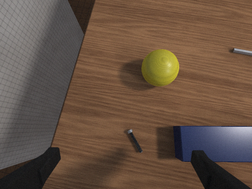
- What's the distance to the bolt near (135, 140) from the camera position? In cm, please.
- Approx. 15.2 cm
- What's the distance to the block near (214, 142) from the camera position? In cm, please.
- Approx. 13.4 cm
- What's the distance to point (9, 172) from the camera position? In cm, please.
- Approx. 71.3 cm
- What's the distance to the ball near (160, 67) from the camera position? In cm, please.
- Approx. 13.5 cm
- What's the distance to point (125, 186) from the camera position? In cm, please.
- Approx. 14.6 cm
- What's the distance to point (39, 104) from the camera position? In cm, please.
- Approx. 59.4 cm
